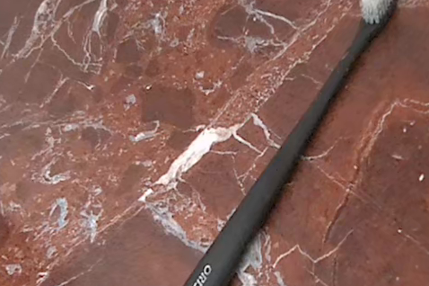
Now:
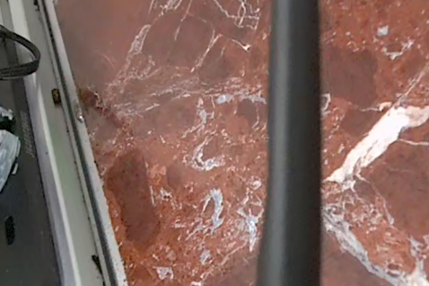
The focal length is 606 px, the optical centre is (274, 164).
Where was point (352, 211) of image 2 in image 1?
[174, 204]
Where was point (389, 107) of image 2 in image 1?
[204, 128]
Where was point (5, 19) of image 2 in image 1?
out of view
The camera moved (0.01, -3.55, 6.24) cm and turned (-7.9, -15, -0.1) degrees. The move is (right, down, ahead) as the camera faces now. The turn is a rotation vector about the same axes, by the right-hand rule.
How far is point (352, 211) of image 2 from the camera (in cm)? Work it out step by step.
Match in image 1: (174, 204)
Lens distortion: small
With the camera's turn undone = (174, 204) rotated by (7.9, 15, 0.1) degrees = (334, 120)
Shift in y = 120 - 211 = -91 px
Pixels from centre = 120 - 164 = -44 px
Depth = (focal length × move down - pixels from centre × move ahead) / shift = (606 × (-3.55) - (-44) × 6.24) / (-91) = (-2151.3 - (-274.56)) / (-91) = -1876.74 / (-91) = 20.6 cm
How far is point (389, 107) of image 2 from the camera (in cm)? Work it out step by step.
Match in image 1: (204, 128)
Lens distortion: small
With the camera's turn undone = (204, 128) rotated by (7.9, 15, 0.1) degrees = (364, 42)
Shift in y = 42 - 107 = -65 px
Pixels from centre = 42 - 164 = -122 px
Depth = (focal length × move down - pixels from centre × move ahead) / shift = (606 × (-3.55) - (-122) × 6.24) / (-65) = (-2151.3 - (-761.28)) / (-65) = -1390.02 / (-65) = 21.4 cm
